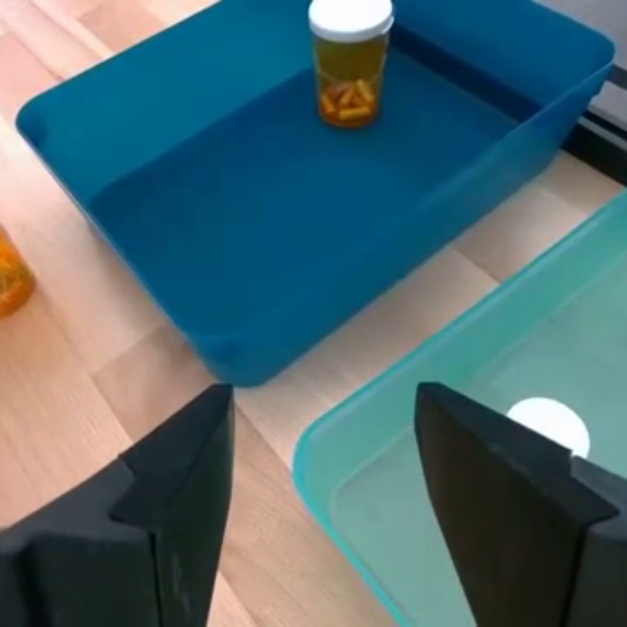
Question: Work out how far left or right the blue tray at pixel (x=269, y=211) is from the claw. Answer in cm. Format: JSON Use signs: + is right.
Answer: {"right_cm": -1.6}

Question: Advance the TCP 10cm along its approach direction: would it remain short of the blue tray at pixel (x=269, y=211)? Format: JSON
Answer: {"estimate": true}

